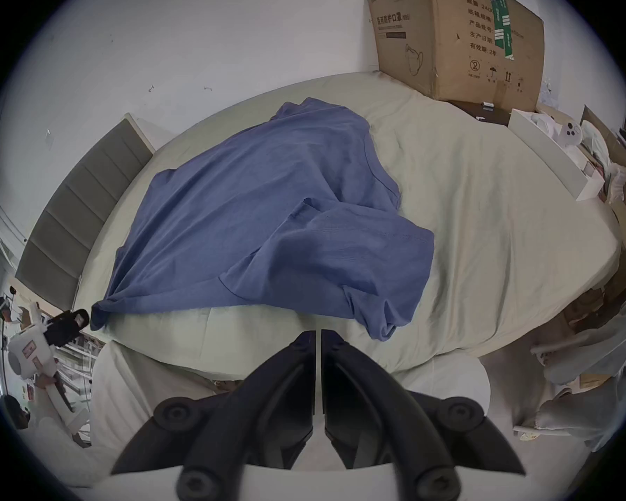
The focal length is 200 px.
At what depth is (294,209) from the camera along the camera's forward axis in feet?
0.813

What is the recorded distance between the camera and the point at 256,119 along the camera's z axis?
21.48 inches

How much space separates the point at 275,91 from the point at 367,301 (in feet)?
3.490

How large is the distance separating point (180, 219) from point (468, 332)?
1.554ft

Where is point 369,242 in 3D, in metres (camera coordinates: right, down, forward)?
(0.056, -0.008, 0.189)

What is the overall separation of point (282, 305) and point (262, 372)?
0.390 feet

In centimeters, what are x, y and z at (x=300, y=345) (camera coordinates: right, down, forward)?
(-0.6, 4.7, 9.1)

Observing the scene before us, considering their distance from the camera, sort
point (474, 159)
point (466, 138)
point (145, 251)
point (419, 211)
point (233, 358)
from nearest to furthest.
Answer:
point (233, 358) < point (419, 211) < point (474, 159) < point (466, 138) < point (145, 251)

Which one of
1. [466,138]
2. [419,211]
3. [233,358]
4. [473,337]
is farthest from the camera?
[466,138]

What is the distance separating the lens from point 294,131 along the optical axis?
39.1 centimetres

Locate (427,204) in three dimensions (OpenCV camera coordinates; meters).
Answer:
(0.144, -0.058, 0.218)

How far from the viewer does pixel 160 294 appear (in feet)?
0.782

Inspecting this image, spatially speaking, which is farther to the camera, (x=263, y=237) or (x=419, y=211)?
(x=263, y=237)

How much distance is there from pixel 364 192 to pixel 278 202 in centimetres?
12.0

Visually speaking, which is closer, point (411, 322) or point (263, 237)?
point (411, 322)

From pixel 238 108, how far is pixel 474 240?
1016 millimetres

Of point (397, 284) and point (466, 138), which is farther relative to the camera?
point (466, 138)

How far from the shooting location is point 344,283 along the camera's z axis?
0.181m

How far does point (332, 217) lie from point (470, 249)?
0.161 meters

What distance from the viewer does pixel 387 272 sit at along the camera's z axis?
17.4 cm

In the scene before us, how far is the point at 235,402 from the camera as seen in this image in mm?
49

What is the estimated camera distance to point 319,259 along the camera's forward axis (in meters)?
0.189

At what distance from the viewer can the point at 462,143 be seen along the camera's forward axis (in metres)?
0.270
